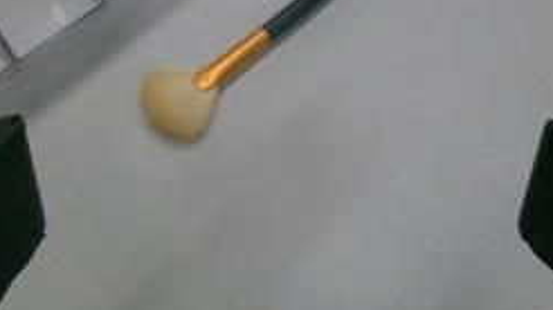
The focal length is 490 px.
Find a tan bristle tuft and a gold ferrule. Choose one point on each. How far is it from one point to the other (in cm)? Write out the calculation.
Tan bristle tuft: pixel (176, 102), depth ≈ 17.4 cm
Gold ferrule: pixel (252, 48), depth ≈ 18.7 cm
Gap in the image plane ≈ 3.5 cm
Depth gap = 18.7 - 17.4 = 1.3 cm
Straight-line distance = √(gap in the image plane² + depth gap²) = √(3.5² + 1.3²) = 3.7 cm
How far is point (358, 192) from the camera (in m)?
0.17
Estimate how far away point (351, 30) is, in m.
0.20
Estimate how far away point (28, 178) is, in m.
0.08
